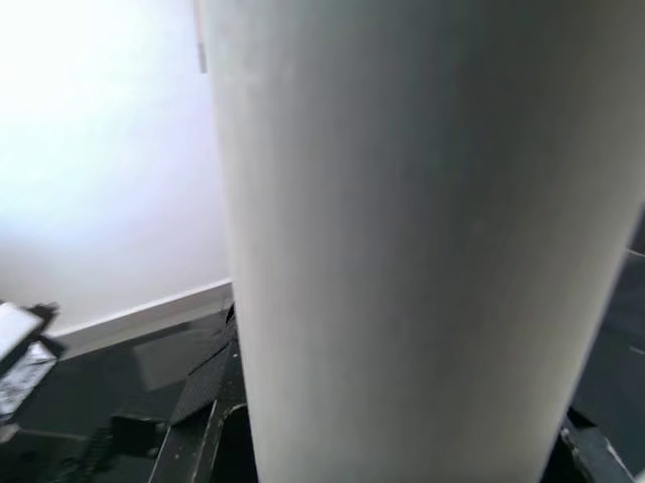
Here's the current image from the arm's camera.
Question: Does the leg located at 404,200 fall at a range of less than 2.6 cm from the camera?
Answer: no

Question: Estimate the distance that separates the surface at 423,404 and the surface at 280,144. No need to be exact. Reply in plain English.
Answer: Roughly 4 cm in a straight line.

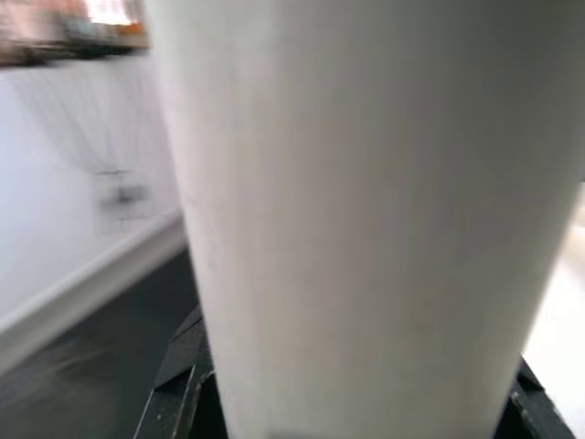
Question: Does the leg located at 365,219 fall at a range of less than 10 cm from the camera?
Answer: yes

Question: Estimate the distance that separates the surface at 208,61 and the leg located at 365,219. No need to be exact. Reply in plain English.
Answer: Roughly 3 cm in a straight line.

